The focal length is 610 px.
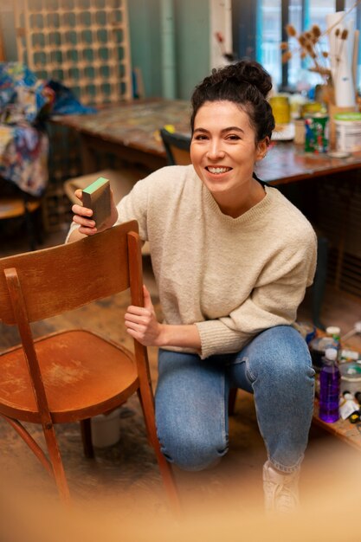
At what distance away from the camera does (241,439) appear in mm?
1767

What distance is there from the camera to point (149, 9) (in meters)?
3.68

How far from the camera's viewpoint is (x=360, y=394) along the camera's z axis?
1.60 metres

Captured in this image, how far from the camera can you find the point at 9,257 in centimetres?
105

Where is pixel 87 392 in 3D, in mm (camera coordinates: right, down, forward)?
(-199, 261, 1313)

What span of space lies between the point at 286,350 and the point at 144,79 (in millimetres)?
3055

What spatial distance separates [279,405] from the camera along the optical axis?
4.05 feet

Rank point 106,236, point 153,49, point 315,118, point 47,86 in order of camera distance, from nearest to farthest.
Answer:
point 106,236 → point 315,118 → point 47,86 → point 153,49

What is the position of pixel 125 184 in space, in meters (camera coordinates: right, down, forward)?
(-0.25, -0.38, 2.74)

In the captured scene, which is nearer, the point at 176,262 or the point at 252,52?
the point at 176,262

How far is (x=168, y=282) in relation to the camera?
139 cm

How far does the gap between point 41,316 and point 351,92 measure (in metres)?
1.67

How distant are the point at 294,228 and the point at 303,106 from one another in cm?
146

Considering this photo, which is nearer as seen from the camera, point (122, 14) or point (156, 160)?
point (156, 160)

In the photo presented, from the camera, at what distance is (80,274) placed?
113 centimetres

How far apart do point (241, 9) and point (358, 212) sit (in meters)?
1.38

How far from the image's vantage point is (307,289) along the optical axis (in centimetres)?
260

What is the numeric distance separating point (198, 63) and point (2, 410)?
8.96 ft

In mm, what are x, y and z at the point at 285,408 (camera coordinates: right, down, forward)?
(211, 277, 1235)

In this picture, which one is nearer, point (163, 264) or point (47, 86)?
point (163, 264)

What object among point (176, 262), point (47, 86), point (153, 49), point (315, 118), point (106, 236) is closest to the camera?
point (106, 236)

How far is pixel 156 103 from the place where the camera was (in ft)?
11.5

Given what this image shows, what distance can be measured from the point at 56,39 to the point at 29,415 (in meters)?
2.84
